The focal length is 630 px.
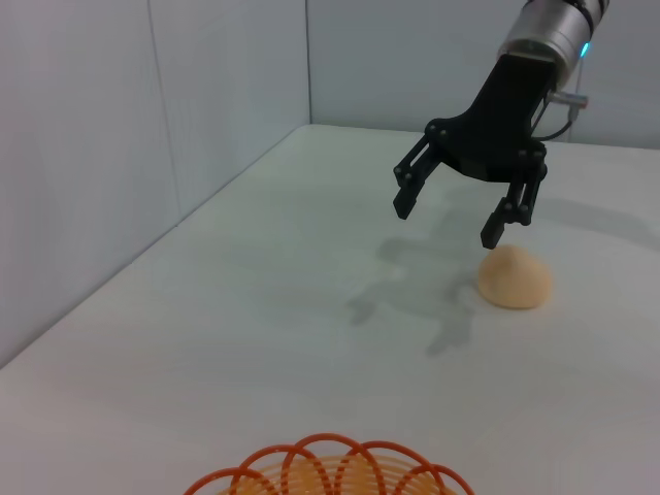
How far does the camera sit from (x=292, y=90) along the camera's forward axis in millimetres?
857

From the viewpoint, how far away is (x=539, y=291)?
19.49 inches

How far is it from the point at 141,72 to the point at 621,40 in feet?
1.872

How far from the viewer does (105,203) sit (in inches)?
21.02

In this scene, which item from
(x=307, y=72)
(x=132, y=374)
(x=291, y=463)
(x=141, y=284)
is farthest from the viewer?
(x=307, y=72)

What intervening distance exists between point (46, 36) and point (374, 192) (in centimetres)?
37.7

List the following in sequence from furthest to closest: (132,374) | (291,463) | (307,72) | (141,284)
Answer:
(307,72) > (141,284) > (132,374) > (291,463)

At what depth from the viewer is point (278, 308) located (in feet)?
1.665

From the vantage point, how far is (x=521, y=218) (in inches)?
16.75

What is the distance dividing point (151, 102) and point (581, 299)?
40.6 cm

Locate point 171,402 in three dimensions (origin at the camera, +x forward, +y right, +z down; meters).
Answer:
(0.415, -0.099, 0.100)

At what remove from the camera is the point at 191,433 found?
39.0 cm

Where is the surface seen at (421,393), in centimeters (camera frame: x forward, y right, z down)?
(41.7, 6.5, 9.5)

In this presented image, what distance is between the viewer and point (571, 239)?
23.74 inches

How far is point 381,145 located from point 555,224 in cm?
28.9

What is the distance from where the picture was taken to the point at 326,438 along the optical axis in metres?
0.380

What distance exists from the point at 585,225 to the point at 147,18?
1.490ft

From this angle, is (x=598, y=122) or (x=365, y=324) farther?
(x=598, y=122)

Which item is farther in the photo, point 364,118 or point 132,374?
point 364,118

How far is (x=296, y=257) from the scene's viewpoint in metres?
0.583

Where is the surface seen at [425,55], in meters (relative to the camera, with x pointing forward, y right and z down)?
(0.840, 0.136, -0.260)

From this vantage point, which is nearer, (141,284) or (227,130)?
(141,284)

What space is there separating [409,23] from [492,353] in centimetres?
52.5
